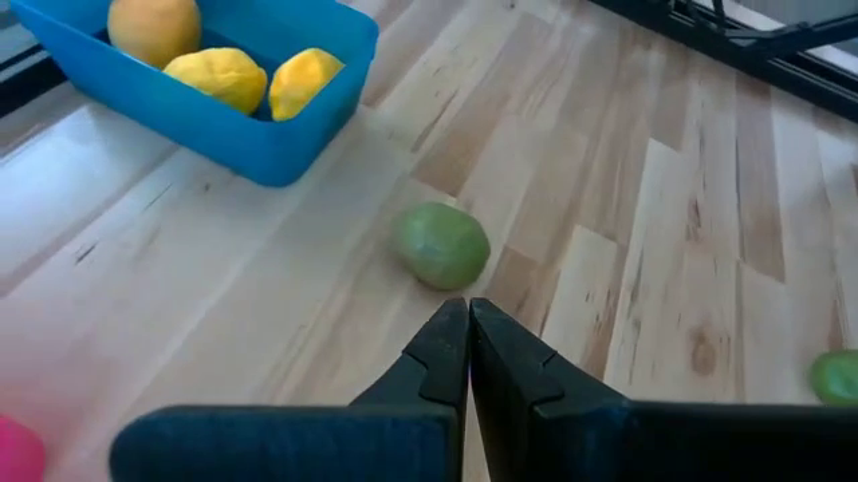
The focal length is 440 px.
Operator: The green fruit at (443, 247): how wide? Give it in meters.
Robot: 0.058 meters.
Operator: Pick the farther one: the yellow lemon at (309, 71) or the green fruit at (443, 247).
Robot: The yellow lemon.
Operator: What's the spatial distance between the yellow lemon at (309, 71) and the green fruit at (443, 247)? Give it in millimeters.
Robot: 148 millimeters.
